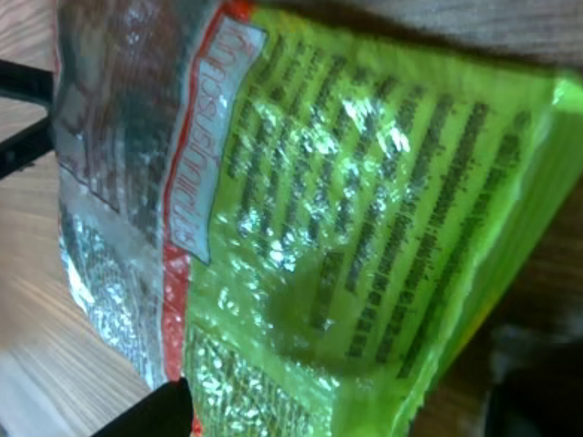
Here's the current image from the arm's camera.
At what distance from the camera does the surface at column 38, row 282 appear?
It's about 12.4 in away.

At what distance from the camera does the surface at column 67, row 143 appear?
It's about 6.2 in away.

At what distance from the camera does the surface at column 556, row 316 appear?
It's about 3.1 in away.

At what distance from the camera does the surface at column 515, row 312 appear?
It's about 3.3 in away.

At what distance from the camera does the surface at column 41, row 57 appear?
It's about 8.4 in away.

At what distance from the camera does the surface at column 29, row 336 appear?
It's about 15.1 in away.

